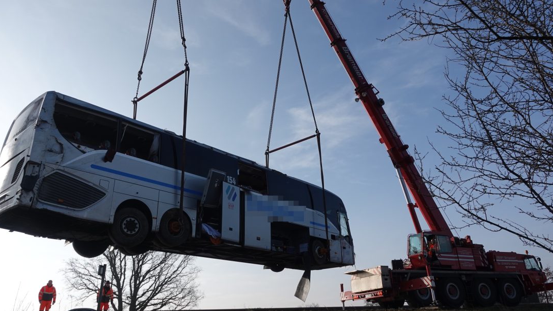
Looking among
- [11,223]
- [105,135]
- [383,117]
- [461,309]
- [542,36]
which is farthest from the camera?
[383,117]

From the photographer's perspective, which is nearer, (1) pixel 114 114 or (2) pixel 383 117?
(1) pixel 114 114

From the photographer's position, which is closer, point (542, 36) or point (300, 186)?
point (542, 36)

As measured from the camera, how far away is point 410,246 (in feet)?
54.0

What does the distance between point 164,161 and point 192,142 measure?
110 cm

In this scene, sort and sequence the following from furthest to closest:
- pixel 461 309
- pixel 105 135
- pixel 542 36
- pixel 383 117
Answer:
pixel 383 117, pixel 461 309, pixel 105 135, pixel 542 36

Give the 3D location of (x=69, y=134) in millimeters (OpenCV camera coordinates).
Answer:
(-4609, -462, 9269)

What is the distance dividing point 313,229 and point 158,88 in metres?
6.55

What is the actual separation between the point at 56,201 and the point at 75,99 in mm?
2211

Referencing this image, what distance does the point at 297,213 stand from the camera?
1322 cm

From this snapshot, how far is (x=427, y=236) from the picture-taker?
1590 centimetres

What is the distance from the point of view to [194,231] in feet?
33.1

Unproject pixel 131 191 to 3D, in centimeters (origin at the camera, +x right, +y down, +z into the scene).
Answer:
(-313, 78, 904)

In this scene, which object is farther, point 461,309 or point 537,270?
point 537,270

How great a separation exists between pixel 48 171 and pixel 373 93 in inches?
525

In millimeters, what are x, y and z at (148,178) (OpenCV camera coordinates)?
(-2886, 513, 9409)

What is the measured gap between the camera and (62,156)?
811 cm

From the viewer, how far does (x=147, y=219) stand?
928 centimetres

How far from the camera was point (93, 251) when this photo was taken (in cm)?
1047

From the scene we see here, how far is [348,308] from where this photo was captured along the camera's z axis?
15.1 m

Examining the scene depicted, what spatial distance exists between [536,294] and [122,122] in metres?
20.1

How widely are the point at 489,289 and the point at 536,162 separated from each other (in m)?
14.6

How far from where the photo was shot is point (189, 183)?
10277mm
